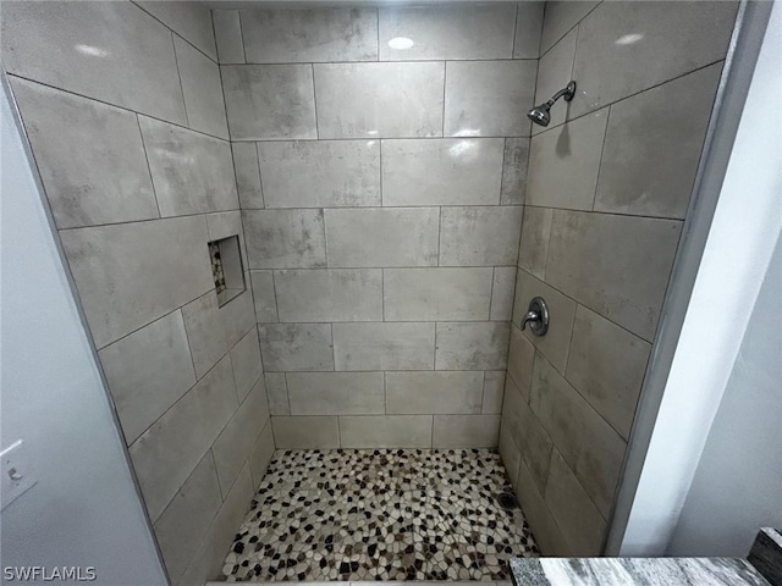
the chrome shower head span across (meters)	0.07
the recessed tile niche length estimate (meters)	0.28
the recessed tile niche distance from lens (meters)	1.54
spatial distance the chrome shower head at column 545, row 108 to the recessed tile niche at column 226, row 269 (meters)	1.41
